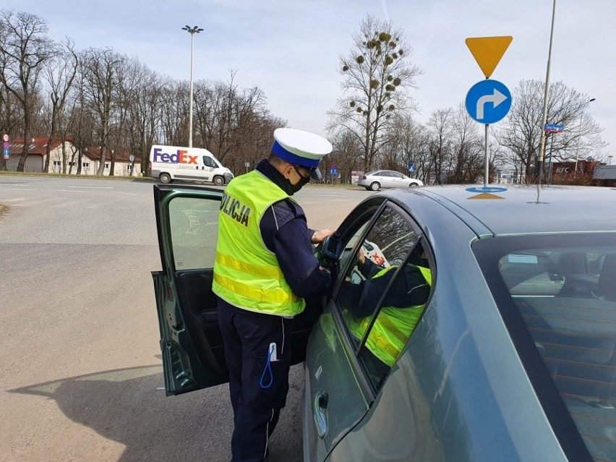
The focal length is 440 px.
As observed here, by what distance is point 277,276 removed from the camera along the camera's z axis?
208 centimetres

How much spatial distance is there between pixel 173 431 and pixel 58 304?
3.00m

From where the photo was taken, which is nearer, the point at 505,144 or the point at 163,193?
the point at 163,193

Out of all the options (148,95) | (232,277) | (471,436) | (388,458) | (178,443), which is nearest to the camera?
(471,436)

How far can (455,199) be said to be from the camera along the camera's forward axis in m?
1.76

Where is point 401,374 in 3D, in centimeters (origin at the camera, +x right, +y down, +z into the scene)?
(25, 38, 117)

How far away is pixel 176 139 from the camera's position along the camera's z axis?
5709 cm

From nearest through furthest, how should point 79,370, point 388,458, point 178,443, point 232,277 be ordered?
1. point 388,458
2. point 232,277
3. point 178,443
4. point 79,370

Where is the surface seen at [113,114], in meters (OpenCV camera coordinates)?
(-23.18, -13.90, 53.03)

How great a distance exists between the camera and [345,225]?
2.85 meters

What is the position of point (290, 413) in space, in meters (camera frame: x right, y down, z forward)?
(-0.12, 1.27, 3.09)

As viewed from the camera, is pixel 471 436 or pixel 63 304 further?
pixel 63 304

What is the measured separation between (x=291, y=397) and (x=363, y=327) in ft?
6.05

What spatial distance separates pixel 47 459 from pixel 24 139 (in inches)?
2211

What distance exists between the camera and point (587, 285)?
1485 mm

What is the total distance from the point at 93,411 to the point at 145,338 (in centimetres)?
124

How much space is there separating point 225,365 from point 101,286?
380 centimetres

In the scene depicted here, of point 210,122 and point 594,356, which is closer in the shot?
point 594,356

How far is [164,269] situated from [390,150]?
50.6 meters

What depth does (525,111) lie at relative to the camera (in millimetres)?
44125

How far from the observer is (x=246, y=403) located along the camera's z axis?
218cm

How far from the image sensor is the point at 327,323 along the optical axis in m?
2.11

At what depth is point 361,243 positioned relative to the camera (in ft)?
7.38
